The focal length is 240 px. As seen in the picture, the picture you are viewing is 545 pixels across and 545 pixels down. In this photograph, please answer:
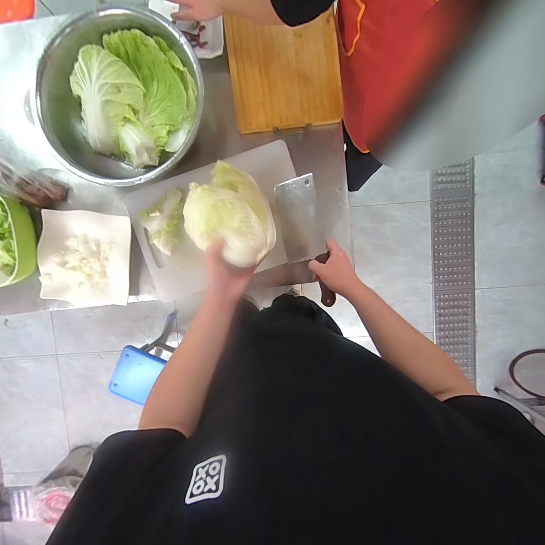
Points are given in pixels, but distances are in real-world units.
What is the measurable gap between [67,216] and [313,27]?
81.3cm

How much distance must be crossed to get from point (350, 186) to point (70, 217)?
114.3cm

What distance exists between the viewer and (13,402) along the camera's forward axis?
1.593 metres

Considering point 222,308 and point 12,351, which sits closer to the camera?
point 222,308

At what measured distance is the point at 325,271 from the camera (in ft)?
1.640

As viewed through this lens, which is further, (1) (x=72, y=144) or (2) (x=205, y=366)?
(1) (x=72, y=144)

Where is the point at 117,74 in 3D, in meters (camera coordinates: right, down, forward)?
(-0.373, -0.475, 0.565)

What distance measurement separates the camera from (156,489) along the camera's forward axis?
29.8 cm

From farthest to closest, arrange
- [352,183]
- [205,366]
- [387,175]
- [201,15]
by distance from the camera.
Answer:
[387,175] > [352,183] > [201,15] > [205,366]

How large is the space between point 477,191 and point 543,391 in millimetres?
1488

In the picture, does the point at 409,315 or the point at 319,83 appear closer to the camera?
the point at 319,83

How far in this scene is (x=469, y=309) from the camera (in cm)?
149.1

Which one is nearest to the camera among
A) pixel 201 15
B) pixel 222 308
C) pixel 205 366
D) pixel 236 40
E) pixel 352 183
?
pixel 205 366

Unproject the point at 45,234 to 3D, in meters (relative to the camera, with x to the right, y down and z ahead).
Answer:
(-0.629, -0.105, 0.652)

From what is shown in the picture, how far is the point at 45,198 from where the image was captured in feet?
2.098

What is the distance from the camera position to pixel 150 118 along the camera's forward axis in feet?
2.047

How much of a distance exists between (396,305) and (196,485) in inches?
62.15

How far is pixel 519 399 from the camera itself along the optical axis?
1.443 m

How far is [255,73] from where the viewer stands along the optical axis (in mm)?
604

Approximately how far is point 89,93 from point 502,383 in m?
2.457

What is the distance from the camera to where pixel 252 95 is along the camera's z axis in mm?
604

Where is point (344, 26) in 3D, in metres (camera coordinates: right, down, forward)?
(0.193, -0.657, 0.629)

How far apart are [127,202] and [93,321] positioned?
1.251 meters
